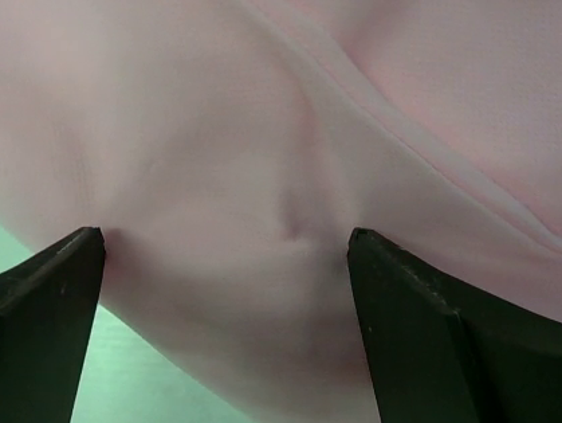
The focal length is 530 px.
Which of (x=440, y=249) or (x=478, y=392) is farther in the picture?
(x=440, y=249)

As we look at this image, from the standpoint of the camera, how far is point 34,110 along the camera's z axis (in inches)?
5.80

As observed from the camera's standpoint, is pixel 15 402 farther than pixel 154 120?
No

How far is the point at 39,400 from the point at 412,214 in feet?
0.322

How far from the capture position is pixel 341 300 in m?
0.150

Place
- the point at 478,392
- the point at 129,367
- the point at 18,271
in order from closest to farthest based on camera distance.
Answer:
the point at 478,392
the point at 18,271
the point at 129,367

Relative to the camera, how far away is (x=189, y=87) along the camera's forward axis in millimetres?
139

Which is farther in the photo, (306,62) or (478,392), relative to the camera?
(306,62)

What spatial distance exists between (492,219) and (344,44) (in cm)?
5.9

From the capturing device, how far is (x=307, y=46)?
13.7cm

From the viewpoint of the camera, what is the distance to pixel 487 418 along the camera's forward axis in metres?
0.074

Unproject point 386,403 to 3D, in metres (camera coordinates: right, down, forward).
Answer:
(0.022, 0.041, 0.120)

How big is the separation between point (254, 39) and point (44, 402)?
0.324 feet

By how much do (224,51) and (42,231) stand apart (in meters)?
0.077

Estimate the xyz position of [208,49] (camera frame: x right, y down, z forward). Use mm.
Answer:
(-19, -44, 138)

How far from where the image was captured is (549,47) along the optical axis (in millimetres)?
134

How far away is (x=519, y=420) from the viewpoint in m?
0.066

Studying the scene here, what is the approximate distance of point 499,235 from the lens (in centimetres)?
14.2

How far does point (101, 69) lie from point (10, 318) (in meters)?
0.082

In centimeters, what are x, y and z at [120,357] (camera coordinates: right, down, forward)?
(-5.2, 4.7, 16.8)

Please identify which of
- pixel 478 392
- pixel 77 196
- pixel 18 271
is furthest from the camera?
pixel 77 196

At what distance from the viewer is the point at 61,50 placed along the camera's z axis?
145 mm
